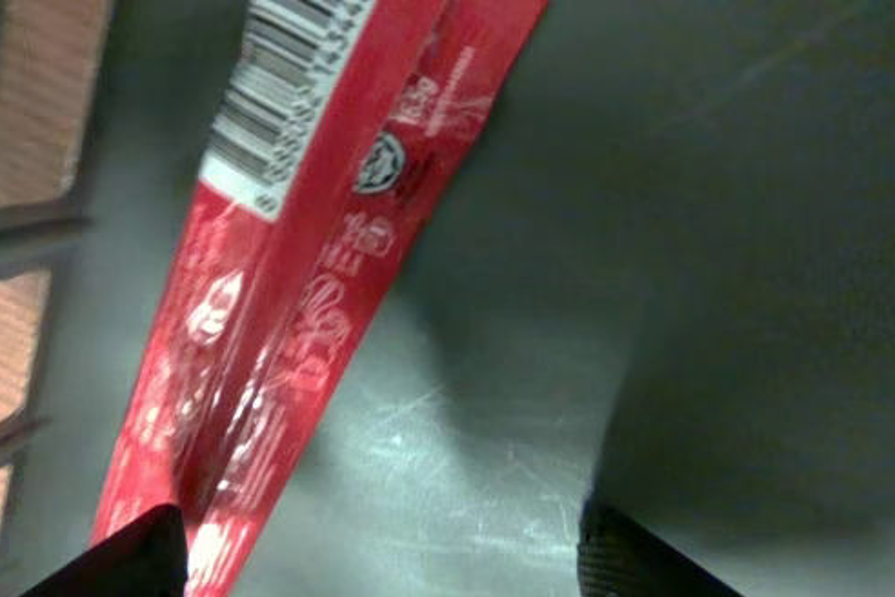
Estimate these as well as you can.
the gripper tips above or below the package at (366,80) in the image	below
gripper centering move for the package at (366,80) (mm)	0 to the left; 67 up
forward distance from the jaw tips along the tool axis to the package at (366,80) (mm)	11
